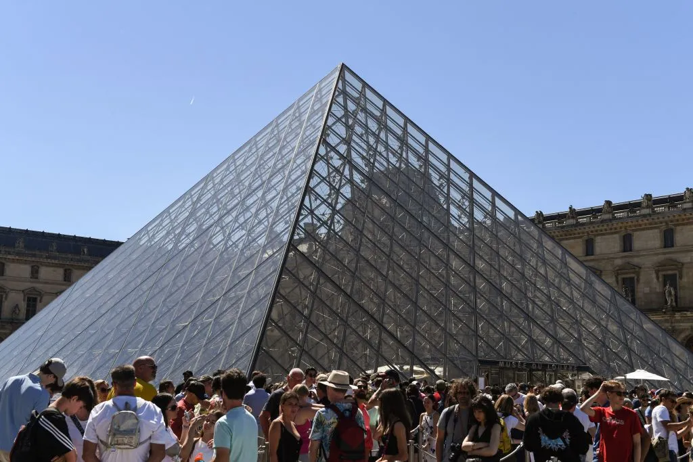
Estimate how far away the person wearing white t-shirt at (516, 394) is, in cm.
1000.4
